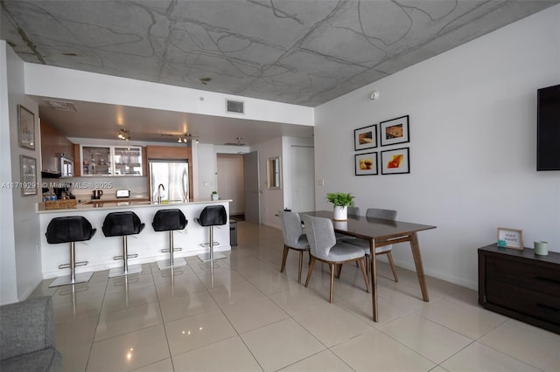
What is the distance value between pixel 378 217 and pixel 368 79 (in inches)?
78.6

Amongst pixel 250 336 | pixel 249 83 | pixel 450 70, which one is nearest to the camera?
pixel 250 336

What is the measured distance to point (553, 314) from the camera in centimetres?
199

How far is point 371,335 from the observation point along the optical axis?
201 centimetres

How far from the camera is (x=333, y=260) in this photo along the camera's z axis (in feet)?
8.51

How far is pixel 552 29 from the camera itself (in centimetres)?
222

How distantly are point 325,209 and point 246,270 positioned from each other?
1.96 m

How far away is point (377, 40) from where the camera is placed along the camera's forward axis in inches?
106

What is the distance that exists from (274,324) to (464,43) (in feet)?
11.4

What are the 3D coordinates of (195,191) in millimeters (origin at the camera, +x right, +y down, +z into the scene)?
(-2237, 151, 6816)

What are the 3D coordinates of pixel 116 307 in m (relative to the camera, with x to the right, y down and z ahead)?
(-1.62, 1.21, 2.55)

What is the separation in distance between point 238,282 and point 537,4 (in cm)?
395

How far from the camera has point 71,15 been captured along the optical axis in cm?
218

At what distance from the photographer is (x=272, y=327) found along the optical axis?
2152 millimetres

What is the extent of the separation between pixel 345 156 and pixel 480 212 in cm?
210

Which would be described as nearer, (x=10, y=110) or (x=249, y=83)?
(x=10, y=110)

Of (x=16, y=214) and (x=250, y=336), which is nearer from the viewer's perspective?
(x=250, y=336)

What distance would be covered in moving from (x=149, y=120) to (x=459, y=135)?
454 centimetres

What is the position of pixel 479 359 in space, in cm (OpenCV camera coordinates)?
(133, 116, 172)

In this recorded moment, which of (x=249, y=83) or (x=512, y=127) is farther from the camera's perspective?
(x=249, y=83)

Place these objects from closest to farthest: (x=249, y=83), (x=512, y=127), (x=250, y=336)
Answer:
(x=250, y=336)
(x=512, y=127)
(x=249, y=83)

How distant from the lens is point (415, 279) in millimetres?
3141

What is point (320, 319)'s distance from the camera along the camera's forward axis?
2266mm
